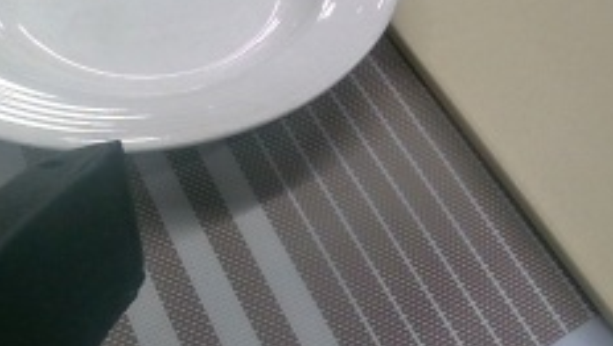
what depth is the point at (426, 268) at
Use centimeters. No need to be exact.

Measured from the camera, the point at (426, 268) is 21 centimeters away.

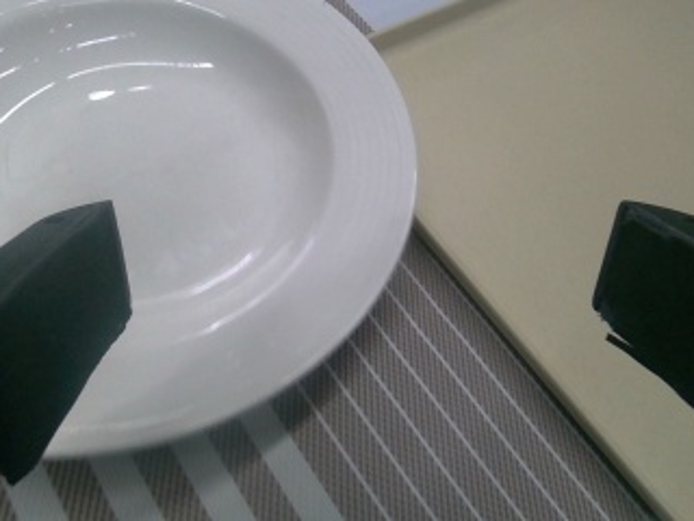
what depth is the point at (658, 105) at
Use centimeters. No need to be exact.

Measured from the camera, the point at (658, 105) is 26 centimeters away.

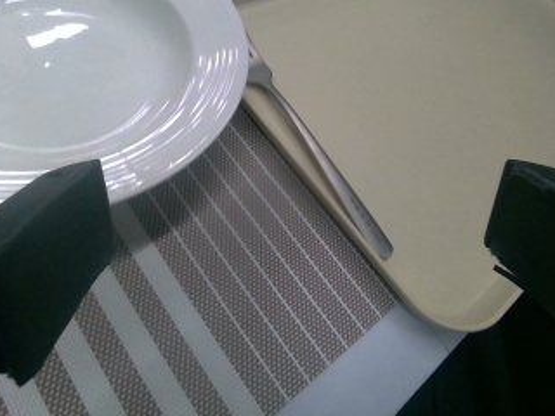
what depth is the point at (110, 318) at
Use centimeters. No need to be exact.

Measured from the camera, the point at (110, 318) is 17 centimeters away.

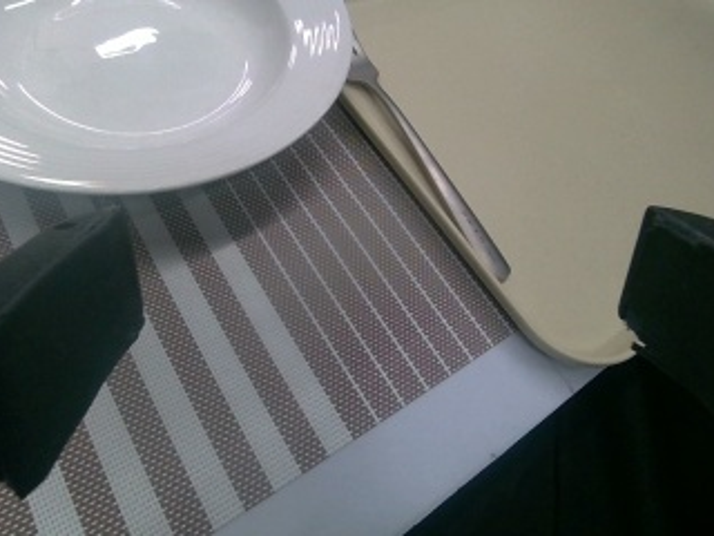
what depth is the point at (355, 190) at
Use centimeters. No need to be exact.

Measured from the camera, the point at (355, 190) is 24 centimeters away.

